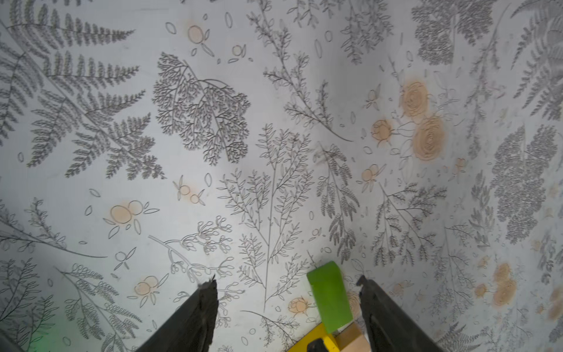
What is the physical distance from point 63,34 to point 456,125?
0.999 feet

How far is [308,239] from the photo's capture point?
0.18 metres

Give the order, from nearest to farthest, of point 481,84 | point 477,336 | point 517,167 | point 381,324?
point 381,324, point 481,84, point 517,167, point 477,336

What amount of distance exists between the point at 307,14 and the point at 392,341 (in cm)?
17.3

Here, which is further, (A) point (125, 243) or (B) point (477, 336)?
(B) point (477, 336)

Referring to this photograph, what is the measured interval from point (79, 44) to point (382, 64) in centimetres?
20.2

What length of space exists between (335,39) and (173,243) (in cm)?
18.9

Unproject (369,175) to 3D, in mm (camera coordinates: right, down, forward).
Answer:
(78, -1, 182)

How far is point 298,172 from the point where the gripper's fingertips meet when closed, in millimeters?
88

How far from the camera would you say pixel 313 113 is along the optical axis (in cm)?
15.6

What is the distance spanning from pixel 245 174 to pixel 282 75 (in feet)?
0.24

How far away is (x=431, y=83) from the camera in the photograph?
17.7 cm

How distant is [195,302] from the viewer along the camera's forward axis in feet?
0.25

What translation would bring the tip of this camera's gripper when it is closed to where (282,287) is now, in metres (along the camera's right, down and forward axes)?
(-0.002, 0.045, 0.089)

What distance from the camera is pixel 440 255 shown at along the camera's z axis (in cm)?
23.2

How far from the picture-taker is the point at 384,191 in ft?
0.63

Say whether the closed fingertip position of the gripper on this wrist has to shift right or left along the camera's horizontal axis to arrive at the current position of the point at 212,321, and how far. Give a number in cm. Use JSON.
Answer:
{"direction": "left", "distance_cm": 3.3}

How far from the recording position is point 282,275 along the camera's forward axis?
0.597 feet

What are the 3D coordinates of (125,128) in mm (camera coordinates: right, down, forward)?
(-101, -29, 126)

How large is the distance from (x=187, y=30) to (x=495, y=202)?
0.35 meters

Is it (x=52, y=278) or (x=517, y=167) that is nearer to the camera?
(x=52, y=278)

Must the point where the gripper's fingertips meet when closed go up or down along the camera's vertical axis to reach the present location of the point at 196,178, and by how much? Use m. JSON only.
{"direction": "up", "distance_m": 0.050}

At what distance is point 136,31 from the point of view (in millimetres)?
117

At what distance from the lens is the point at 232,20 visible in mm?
128

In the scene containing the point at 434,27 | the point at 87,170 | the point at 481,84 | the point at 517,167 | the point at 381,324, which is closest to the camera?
the point at 381,324

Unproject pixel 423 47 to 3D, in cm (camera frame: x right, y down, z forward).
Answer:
(11.8, -10.3, 16.7)

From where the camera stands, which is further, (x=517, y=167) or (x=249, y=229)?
(x=517, y=167)
